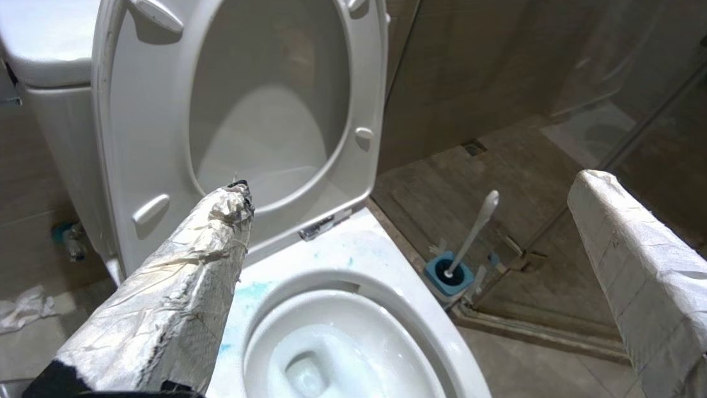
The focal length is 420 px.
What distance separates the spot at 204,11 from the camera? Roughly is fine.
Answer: The spot at 204,11 appears at a camera distance of 38 centimetres.
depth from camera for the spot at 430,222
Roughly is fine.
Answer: The camera depth at the spot at 430,222 is 126 centimetres.
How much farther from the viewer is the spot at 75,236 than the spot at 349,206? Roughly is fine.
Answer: Subtracting the depth of the spot at 349,206 from that of the spot at 75,236 gives 13 centimetres.
